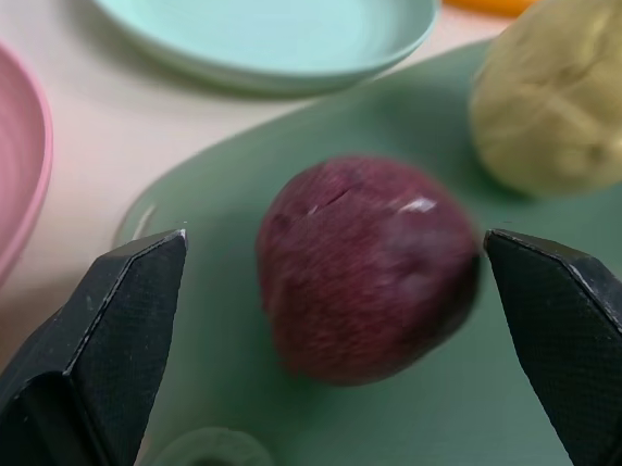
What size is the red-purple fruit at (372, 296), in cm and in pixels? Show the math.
Actual size ≈ 5.2 cm
Edge pixels: (355, 156), (383, 378)
Size in pixels = √((383 − 355)² + (378 − 156)²) = 224 px
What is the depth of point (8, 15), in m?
0.21
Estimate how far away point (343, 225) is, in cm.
9.1
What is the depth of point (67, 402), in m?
0.06
